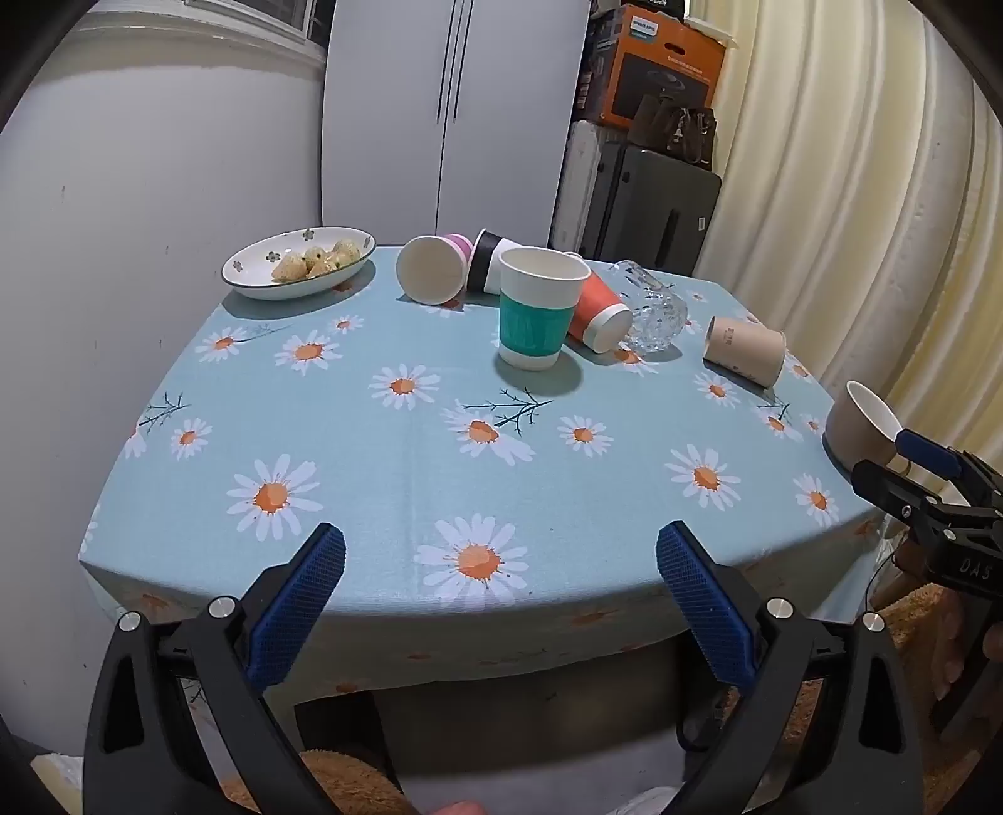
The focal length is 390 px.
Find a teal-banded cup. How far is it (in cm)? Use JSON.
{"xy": [541, 281], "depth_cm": 27.2}
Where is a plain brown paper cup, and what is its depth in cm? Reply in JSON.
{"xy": [740, 346], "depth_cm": 36.0}
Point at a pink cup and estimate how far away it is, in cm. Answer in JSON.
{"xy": [433, 264], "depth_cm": 37.9}
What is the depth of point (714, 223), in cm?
110.9
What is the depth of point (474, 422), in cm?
28.3
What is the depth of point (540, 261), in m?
0.32
